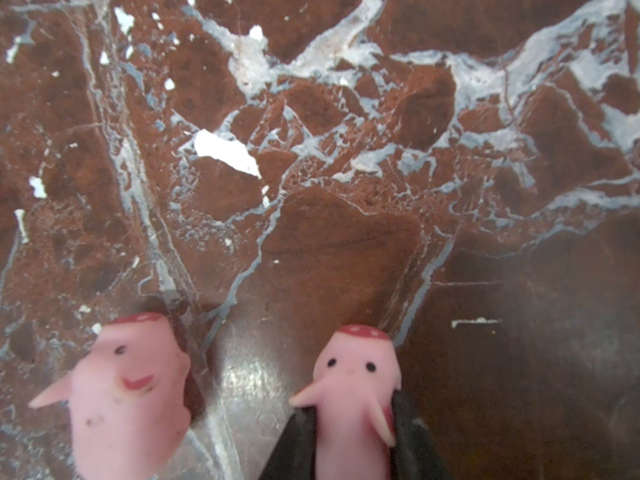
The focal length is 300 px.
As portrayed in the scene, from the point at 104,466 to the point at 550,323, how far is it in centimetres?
14.6

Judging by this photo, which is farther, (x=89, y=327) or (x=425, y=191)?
(x=89, y=327)

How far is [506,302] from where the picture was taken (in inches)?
3.96

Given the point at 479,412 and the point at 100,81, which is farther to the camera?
the point at 100,81

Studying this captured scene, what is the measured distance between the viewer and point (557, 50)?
9.6cm

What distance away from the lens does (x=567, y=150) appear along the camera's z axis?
9.6 cm

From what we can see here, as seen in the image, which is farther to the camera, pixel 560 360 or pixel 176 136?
pixel 176 136

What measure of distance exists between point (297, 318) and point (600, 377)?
10.6 cm

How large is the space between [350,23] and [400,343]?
109mm

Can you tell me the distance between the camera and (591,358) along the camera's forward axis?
96 mm

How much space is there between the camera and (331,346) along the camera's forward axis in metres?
0.098

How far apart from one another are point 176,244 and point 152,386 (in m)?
0.045

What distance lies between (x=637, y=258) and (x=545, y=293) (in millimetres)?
33

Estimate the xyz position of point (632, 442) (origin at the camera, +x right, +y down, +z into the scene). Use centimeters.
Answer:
(10.6, 6.4, 9.5)

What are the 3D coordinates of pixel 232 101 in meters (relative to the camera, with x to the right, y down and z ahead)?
(-0.032, -0.048, 0.115)

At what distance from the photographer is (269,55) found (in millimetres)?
112

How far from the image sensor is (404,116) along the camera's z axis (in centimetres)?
10.5

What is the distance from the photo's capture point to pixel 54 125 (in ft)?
0.413

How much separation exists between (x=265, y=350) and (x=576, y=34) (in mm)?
151

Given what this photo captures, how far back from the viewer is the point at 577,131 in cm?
9.6

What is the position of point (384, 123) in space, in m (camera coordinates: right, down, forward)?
(0.023, -0.039, 0.106)
